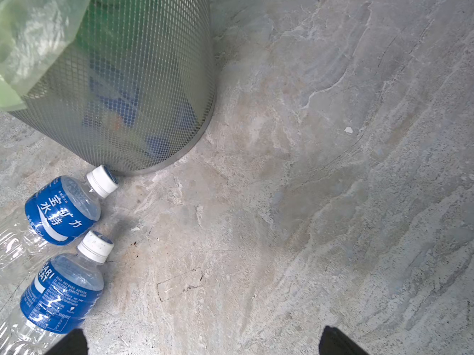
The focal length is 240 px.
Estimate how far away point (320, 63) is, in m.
0.30
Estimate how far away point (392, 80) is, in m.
0.28
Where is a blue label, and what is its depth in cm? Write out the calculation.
Position in the image: (57, 303)
Edge pixels: (29, 285), (85, 317)
Apparent size = √((85 - 29)² + (317 - 285)²) = 64 px
Real size ≈ 5.9 cm
Distance from the camera = focal length · real size / apparent size = 240 · 5.9 / 64 = 22.1 cm
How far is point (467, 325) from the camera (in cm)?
21.3
